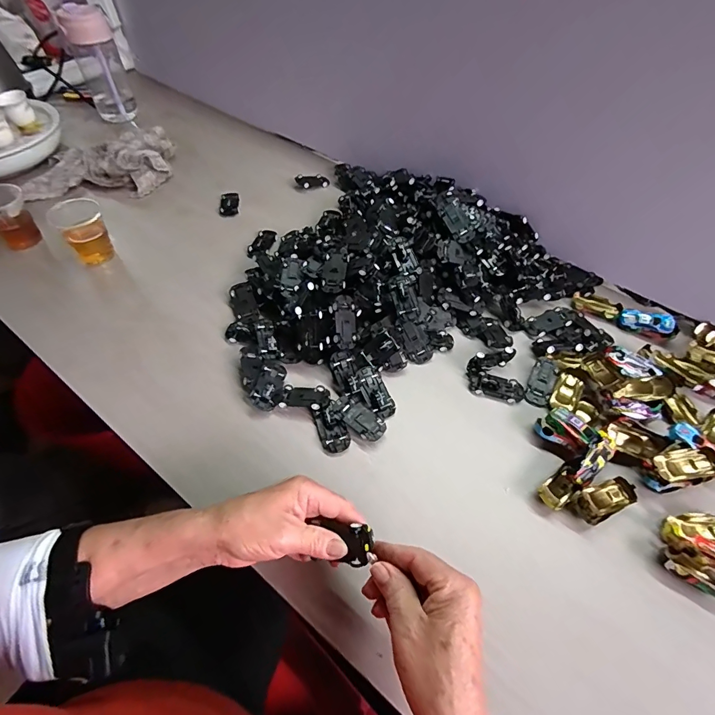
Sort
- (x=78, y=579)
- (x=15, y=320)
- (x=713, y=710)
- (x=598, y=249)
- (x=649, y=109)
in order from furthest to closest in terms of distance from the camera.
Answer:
(x=598, y=249), (x=649, y=109), (x=15, y=320), (x=713, y=710), (x=78, y=579)

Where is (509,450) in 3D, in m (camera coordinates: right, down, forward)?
(0.170, 0.104, 0.449)

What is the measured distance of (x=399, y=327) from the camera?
51.3 centimetres

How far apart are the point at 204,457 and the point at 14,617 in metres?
0.184

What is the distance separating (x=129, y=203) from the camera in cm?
69.5

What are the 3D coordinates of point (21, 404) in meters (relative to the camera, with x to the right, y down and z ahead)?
(-0.678, 0.095, 0.810)

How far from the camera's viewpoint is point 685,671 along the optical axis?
13.32 inches

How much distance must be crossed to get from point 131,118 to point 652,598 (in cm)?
116.1

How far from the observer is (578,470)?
1.352 ft

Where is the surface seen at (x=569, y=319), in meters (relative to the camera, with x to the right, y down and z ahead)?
(0.286, -0.051, 0.541)

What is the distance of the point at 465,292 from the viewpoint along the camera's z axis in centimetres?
54.2

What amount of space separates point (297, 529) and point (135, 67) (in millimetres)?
1214

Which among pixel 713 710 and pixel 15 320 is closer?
pixel 713 710

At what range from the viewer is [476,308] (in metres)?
0.540

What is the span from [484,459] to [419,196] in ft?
1.195

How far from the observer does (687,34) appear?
750mm

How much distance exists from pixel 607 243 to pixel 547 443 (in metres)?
0.829

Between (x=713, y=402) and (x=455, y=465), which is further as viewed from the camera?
(x=713, y=402)

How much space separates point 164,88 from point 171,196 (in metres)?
0.422

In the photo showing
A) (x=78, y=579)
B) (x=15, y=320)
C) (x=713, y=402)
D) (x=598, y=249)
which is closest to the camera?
(x=78, y=579)

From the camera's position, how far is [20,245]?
2.007ft

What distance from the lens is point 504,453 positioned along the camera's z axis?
447 mm

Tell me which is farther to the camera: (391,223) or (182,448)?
(391,223)
